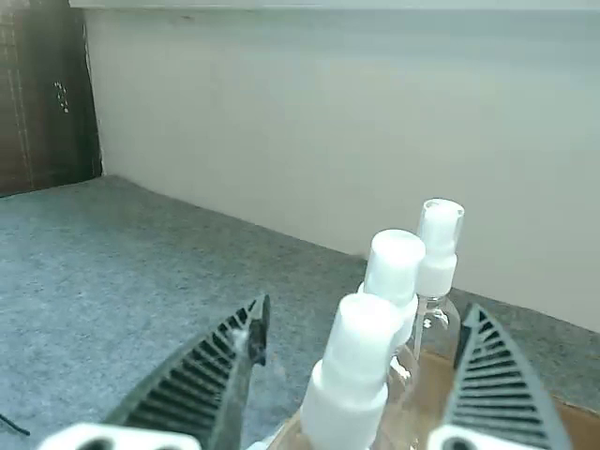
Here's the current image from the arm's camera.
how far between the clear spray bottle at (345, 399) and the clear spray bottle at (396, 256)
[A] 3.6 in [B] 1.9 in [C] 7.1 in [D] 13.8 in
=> [B]
